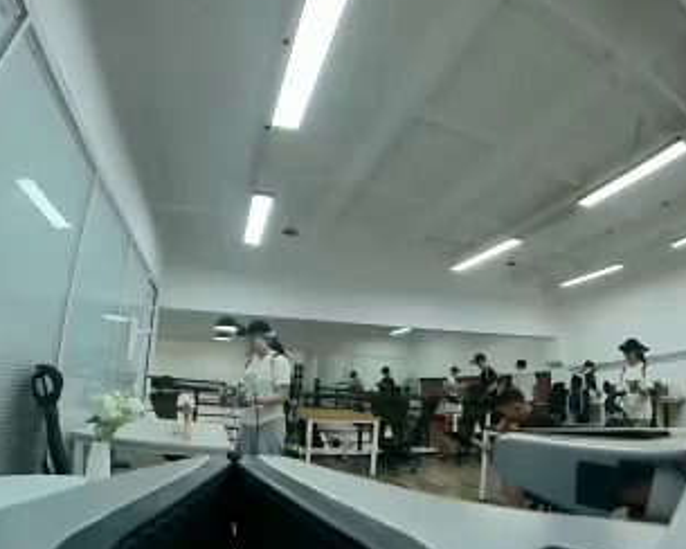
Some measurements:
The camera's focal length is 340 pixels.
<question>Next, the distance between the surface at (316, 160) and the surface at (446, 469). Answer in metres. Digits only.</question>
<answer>4.44</answer>
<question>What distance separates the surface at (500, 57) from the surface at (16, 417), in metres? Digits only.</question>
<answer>4.22</answer>
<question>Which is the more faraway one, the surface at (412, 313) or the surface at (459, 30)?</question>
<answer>surface at (412, 313)</answer>
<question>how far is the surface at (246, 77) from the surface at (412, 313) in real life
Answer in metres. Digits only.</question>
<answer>4.70</answer>
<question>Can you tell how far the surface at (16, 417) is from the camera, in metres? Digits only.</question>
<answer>0.92</answer>
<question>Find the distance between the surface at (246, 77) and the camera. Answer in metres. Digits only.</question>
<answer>2.70</answer>
